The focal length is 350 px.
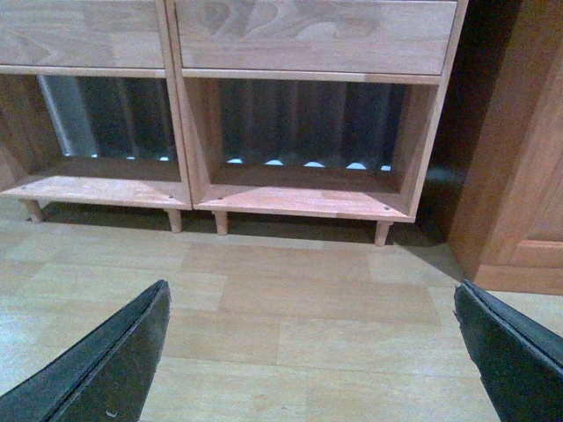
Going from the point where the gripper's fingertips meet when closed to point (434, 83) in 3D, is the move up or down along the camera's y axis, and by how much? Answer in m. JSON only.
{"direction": "up", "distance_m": 0.299}

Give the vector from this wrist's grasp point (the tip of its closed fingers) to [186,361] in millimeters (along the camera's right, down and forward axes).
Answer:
(-194, 267, 585)

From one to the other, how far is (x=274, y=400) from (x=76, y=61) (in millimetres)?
820

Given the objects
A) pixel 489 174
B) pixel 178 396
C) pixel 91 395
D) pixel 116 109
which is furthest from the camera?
pixel 116 109

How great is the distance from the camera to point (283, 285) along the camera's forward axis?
86.2 cm

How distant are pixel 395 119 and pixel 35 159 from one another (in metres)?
1.12

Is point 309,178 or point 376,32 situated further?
point 309,178

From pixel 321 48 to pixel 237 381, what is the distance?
0.68 meters

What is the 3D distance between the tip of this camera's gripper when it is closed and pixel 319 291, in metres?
0.77

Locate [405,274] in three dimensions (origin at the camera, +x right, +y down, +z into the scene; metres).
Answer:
(0.319, 0.154, 0.896)

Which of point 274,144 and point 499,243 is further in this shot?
point 274,144

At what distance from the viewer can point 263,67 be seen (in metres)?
0.75

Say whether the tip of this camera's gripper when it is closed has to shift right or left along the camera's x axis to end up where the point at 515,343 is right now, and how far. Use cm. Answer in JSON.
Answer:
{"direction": "right", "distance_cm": 4.4}

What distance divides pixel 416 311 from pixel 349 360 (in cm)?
21.6

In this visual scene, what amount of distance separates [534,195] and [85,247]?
1.11 meters

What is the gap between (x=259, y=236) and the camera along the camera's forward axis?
1026mm

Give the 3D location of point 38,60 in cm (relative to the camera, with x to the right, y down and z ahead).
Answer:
(-54.4, -34.6, 77.5)

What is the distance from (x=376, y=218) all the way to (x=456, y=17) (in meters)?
0.49

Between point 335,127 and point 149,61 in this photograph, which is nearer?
point 149,61

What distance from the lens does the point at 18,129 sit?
3.323 feet

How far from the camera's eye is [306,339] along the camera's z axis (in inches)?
28.79

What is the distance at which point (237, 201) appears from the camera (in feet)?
3.28

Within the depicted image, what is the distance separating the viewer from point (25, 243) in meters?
0.98

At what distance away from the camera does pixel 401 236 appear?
103.0 cm

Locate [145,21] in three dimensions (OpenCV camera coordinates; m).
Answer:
(-0.281, -0.400, 0.717)

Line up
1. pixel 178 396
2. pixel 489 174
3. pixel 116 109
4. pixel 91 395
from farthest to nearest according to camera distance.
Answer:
pixel 116 109
pixel 489 174
pixel 178 396
pixel 91 395

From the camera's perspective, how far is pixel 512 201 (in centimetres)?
73.3
